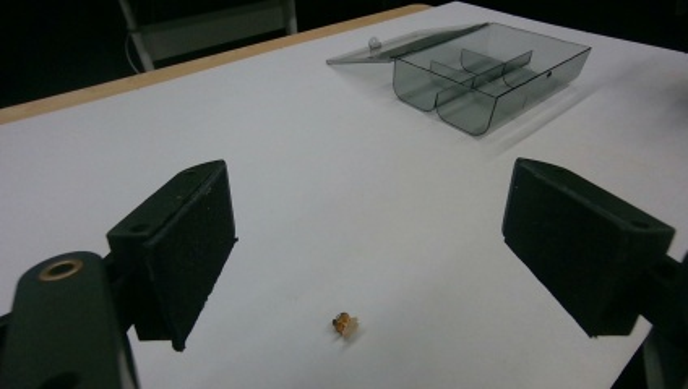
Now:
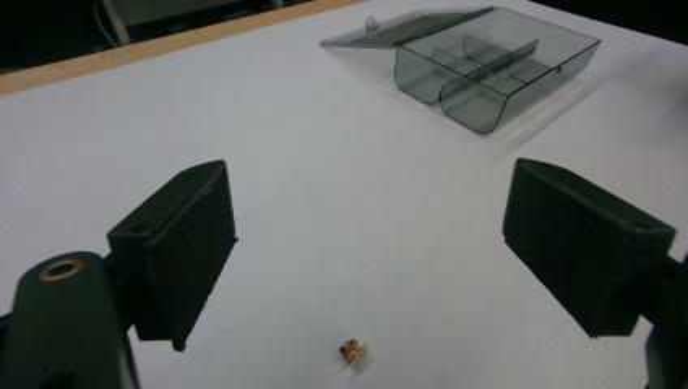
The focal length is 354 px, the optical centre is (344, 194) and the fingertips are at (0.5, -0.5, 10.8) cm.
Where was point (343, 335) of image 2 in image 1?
[336, 310]
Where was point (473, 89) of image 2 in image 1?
[468, 97]
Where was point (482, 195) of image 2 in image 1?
[476, 189]
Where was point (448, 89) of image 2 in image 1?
[444, 96]
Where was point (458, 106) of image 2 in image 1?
[454, 111]
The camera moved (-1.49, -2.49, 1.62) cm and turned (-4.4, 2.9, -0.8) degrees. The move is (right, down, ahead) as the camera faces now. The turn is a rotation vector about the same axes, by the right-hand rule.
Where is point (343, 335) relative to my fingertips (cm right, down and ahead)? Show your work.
Match in image 1: (336, 310)
Lens distortion: small
Without the rotation = (336, 310) rotated by (4.4, -2.9, 0.8) degrees = (317, 281)
Disparity in y = 281 − 335 = -54 px
Pixels from centre = 281 − 194 = 87 px
Depth = (focal length × move down − pixels from centre × move ahead) / disparity = (354 × (-2.49) − 87 × 1.62) / (-54) = (-881.46 − 140.94) / (-54) = -1022.4 / (-54) = 18.9 cm
Right of the camera = (x − centre x) × depth / focal length = (343 − 344) × 18.9 / 354 = -0.1 cm
Down from the camera = (y − centre y) × depth / focal length = (335 − 194) × 18.9 / 354 = 7.5 cm
Offset = (right, down, depth) − fingertips = (-0.1, 7.5, 18.9) − (0.5, -0.5, 10.8) = (-0.6, 8.0, 8.1) cm
If I closed now, would that point be between the fingertips? no
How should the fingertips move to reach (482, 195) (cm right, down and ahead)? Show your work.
Match in image 1: (476, 189)
Lens distortion: small
Without the rotation = (476, 189) rotated by (4.4, -2.9, 0.8) degrees = (457, 164)
Disparity in y = 164 − 195 = -31 px
Pixels from centre = 164 − 194 = -30 px
Depth = (focal length × move down − pixels from centre × move ahead) / disparity = (354 × (-2.49) − (-30) × 1.62) / (-31) = (-881.46 − (-48.6)) / (-31) = -832.86 / (-31) = 26.9 cm
Right of the camera ≈ 10.6 cm
Down from the camera ≈ 0.0 cm
Offset = (right, down, depth) − fingertips = (10.6, 0.0, 26.9) − (0.5, -0.5, 10.8) = (10.1, 0.5, 16.1) cm
If I closed now, would that point be between the fingertips? no
